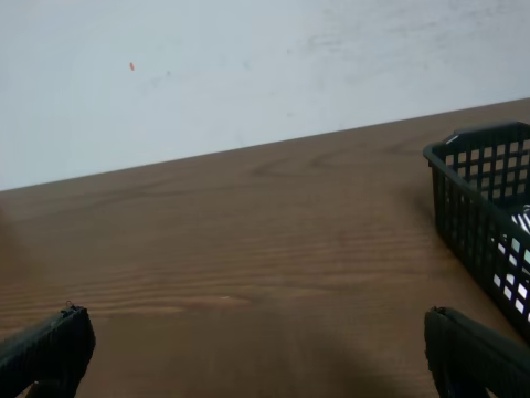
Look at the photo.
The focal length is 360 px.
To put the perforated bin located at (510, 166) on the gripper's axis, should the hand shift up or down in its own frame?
In the gripper frame, the vertical direction toward the perforated bin located at (510, 166) is down.
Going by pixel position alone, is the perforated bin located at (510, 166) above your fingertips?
Yes.
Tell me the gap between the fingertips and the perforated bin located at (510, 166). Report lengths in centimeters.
The distance separating the perforated bin located at (510, 166) from the fingertips is 36.9 centimeters.
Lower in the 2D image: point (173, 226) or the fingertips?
In the 2D image, the fingertips appear lower than point (173, 226).
